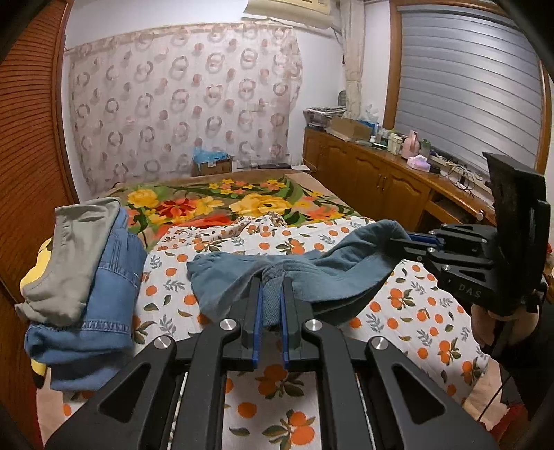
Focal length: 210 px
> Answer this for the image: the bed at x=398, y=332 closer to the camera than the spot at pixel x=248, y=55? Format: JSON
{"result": true}
